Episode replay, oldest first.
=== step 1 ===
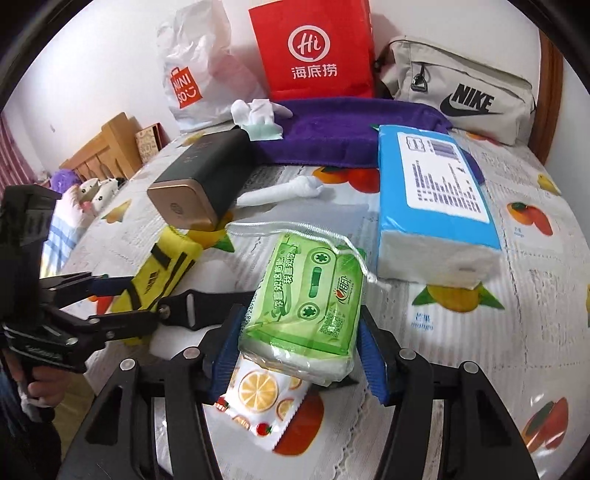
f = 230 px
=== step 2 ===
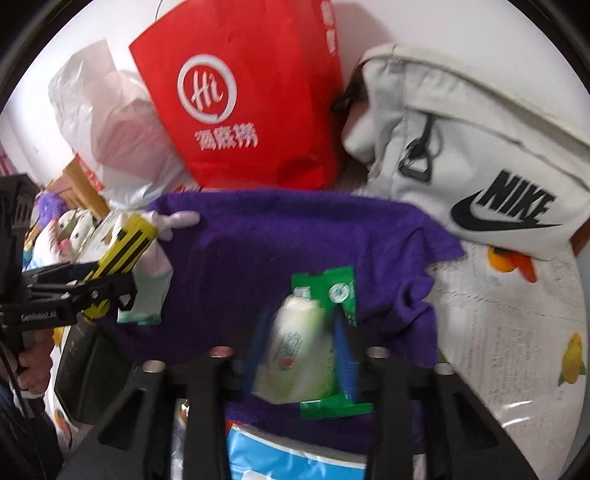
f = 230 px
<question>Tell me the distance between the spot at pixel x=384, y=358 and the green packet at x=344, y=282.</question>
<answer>4.9 in</answer>
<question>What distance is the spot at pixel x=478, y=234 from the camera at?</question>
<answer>7.0 in</answer>
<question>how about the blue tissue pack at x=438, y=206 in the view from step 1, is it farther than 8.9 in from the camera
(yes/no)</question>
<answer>no</answer>
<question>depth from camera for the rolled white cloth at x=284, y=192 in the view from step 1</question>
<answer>8.4 in</answer>
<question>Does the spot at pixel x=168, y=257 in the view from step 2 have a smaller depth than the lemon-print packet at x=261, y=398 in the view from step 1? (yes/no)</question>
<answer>no</answer>
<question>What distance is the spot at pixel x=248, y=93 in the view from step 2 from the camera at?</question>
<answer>7.0 in</answer>
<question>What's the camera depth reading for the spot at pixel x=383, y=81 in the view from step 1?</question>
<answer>13.5 in</answer>
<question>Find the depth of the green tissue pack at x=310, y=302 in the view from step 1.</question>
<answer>4.0 in</answer>
